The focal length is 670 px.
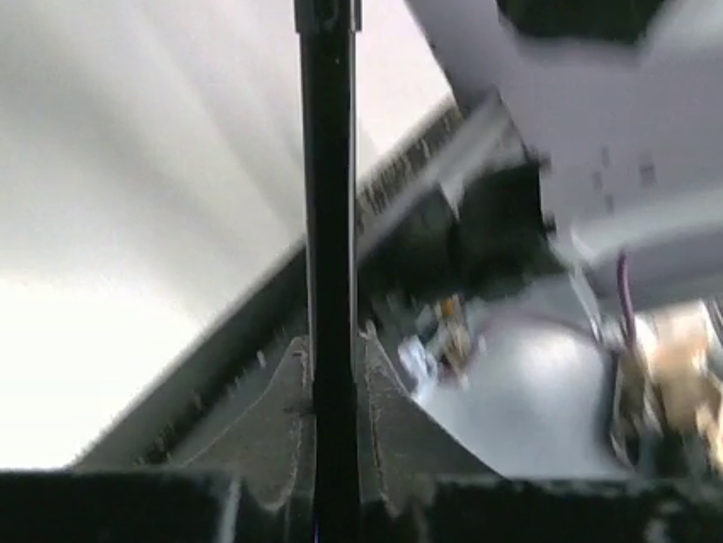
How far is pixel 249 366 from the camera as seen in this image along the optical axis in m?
0.414

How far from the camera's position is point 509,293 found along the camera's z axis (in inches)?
18.70

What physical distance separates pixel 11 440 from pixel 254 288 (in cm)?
17.4

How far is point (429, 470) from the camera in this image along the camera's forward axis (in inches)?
3.14

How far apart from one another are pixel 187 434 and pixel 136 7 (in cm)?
26.7

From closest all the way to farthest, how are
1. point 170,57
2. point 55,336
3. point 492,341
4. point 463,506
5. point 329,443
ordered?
point 463,506
point 329,443
point 55,336
point 170,57
point 492,341

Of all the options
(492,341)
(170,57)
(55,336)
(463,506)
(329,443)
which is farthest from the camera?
(492,341)

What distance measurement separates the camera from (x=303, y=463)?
8.3 centimetres

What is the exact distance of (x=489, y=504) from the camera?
1.34 inches

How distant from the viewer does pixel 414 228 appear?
0.535m

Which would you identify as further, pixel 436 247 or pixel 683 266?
pixel 683 266

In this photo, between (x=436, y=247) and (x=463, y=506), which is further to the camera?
(x=436, y=247)

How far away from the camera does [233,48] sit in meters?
0.474

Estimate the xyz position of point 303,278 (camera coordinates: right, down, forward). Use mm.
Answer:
(-41, 5, 471)

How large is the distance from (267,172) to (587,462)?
1.547ft

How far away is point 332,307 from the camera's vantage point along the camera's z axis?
95mm

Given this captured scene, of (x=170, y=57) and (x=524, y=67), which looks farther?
(x=524, y=67)

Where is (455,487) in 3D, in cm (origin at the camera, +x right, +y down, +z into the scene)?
(0.5, 1.1, 3.5)

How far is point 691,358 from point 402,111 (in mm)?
507

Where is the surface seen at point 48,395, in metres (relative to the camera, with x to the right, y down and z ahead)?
(-0.155, 0.061, 0.323)

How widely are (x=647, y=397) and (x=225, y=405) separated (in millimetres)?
630

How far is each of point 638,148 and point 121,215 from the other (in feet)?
1.022

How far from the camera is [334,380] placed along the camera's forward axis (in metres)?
0.100
